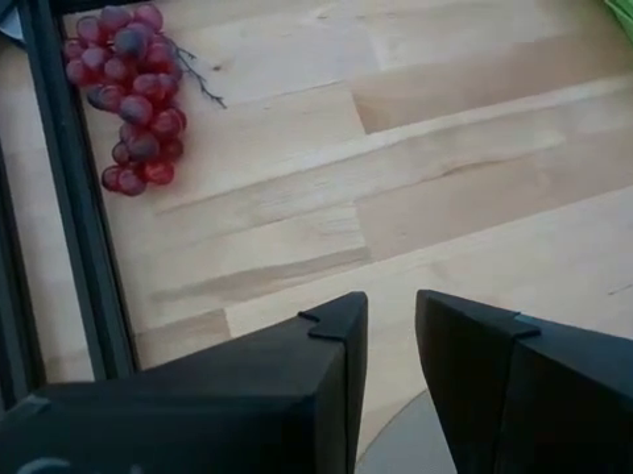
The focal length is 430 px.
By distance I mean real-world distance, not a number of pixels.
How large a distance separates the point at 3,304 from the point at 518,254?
13.25 inches

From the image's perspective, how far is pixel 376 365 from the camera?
0.284m

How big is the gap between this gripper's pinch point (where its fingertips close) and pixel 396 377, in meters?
0.193

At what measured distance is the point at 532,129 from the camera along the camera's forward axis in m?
0.326

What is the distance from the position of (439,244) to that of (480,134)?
0.309 feet

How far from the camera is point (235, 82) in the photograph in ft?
1.044

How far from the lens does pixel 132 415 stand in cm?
3.6

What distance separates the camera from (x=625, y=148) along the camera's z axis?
1.075 feet

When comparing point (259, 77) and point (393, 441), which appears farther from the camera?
point (259, 77)

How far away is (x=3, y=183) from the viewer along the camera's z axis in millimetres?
288

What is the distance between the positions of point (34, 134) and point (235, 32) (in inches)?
6.17

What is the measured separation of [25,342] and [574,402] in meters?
0.298

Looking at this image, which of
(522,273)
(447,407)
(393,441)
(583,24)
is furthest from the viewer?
(583,24)

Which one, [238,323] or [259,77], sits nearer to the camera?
[238,323]

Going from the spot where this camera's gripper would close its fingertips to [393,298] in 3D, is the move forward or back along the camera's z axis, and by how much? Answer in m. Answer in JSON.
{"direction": "forward", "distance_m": 0.186}

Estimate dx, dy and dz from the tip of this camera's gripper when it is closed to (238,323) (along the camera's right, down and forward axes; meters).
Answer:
(-0.069, 0.036, 0.176)

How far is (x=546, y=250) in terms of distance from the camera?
0.307 metres

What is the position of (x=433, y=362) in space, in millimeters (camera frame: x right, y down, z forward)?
(23, 25, 81)

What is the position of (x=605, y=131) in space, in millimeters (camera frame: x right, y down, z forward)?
(236, -87, 329)

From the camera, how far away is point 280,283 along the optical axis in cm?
29.1

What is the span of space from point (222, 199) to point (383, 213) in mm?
113

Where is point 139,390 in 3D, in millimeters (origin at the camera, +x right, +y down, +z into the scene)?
(-20, 17, 49)

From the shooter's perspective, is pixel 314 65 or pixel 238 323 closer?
pixel 238 323

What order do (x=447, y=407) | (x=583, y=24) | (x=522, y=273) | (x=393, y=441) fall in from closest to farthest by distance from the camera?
(x=447, y=407) → (x=393, y=441) → (x=522, y=273) → (x=583, y=24)

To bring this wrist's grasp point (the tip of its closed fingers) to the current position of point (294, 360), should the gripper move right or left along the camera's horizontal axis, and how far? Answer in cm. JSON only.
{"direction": "left", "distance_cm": 2.1}

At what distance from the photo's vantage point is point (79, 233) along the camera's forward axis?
27.5cm

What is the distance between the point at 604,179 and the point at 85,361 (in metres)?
0.394
